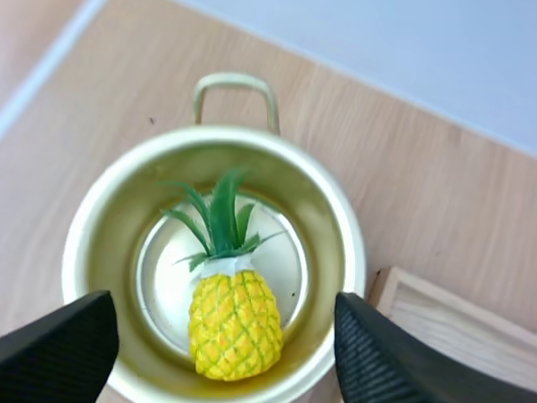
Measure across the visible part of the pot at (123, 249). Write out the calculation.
Physical size ≈ 17.7 cm
Edges: (127, 152), (300, 395)
Apparent size = √((300 - 127)² + (395 - 152)²) = 298 px
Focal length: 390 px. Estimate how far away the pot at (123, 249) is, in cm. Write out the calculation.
Depth = focal length × physical size / apparent size = 390 × 17.7 / 298 = 23.2 cm
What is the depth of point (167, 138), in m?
0.253
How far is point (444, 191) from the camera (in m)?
0.332
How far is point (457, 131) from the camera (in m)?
0.345
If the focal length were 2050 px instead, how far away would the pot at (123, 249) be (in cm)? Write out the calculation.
Depth = focal length × physical size / apparent size = 2050 × 17.7 / 298 = 121.8 cm
